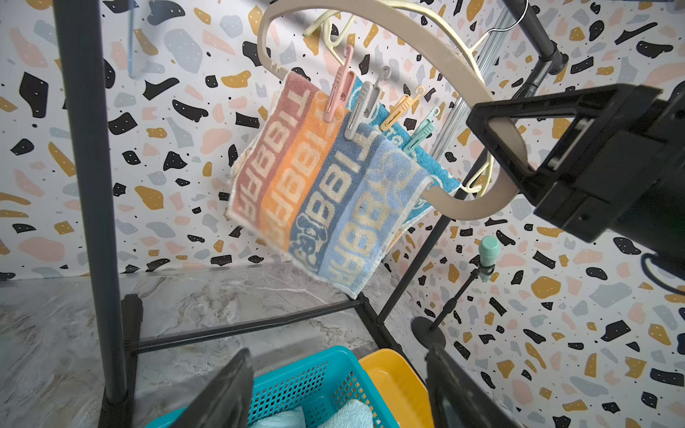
In this photo, is the striped towel seen at (326, 193) on the right or the left side of the gripper? Answer: left
How must the pink clothespin seen at (343, 83) translate in the camera frame (left/right, up/down, forward/back) to arrive where the striped towel seen at (326, 193) is? Measure in millimeters. Roughly is fine. Answer: left 20 millimeters, down 108 millimeters, forward 33 millimeters
